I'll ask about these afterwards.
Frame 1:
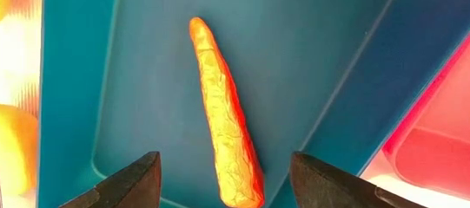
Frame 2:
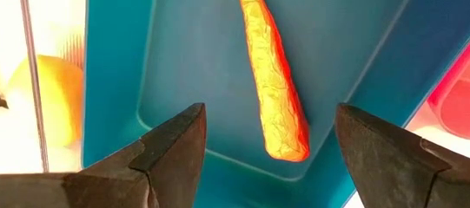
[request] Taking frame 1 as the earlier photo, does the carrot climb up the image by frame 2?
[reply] yes
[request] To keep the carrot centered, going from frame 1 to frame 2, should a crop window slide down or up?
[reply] up
